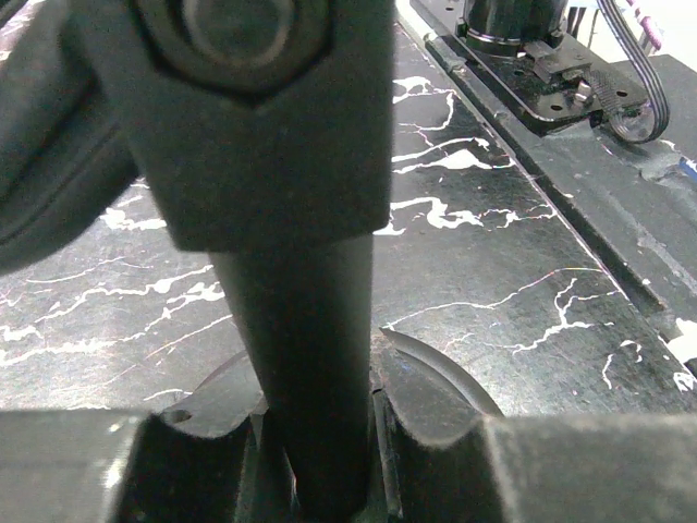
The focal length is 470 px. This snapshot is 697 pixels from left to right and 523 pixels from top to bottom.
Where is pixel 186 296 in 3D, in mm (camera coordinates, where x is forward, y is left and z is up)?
(194, 67, -15)

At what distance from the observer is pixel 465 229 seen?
21.1cm

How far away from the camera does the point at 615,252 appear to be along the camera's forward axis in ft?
0.664

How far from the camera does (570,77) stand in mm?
268

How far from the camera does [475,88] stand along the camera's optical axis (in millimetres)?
287

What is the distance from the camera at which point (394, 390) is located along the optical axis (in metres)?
0.084

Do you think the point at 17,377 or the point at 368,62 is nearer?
the point at 368,62

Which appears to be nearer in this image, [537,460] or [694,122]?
[537,460]

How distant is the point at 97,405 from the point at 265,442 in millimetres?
127

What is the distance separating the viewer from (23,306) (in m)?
0.194

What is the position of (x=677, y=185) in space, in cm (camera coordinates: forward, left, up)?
(22.5, -15.6, 3.6)

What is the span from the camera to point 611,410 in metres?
0.155

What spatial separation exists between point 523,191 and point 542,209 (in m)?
0.014

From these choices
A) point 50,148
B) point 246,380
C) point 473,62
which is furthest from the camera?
point 473,62

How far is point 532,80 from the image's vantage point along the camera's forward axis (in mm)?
276

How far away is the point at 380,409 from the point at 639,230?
7.20 inches

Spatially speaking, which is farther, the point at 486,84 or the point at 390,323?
the point at 486,84

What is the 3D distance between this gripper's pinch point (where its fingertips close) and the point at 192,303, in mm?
72

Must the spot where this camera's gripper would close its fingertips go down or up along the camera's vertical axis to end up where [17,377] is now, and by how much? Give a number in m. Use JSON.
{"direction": "down", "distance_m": 0.025}

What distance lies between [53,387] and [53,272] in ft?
0.196

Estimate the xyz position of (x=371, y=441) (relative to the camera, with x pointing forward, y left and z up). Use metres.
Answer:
(0.084, -0.004, -0.032)

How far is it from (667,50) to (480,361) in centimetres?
26.6

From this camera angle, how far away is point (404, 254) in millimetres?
203

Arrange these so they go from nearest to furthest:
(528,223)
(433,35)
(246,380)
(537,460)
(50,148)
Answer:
(537,460) < (50,148) < (246,380) < (528,223) < (433,35)

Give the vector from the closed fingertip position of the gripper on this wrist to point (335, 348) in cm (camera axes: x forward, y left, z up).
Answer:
(-8.2, -0.5, 0.7)

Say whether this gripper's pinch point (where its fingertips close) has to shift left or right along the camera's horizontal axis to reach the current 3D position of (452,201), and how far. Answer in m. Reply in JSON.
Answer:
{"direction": "right", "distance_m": 0.055}

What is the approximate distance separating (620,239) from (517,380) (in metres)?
0.090
